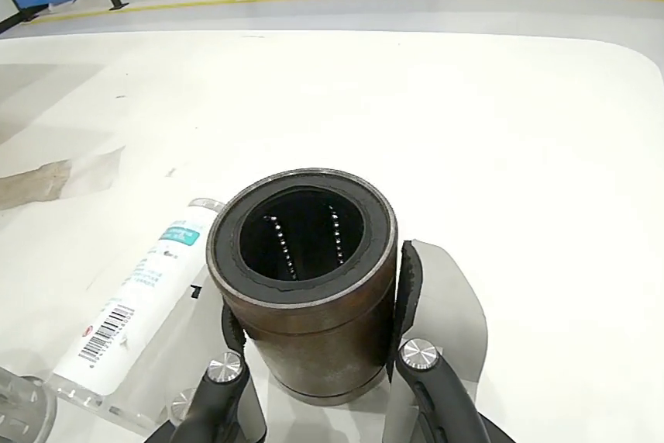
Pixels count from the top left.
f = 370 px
the white bottle length estimate: 9.0 cm
the white bottle camera depth: 12.8 cm
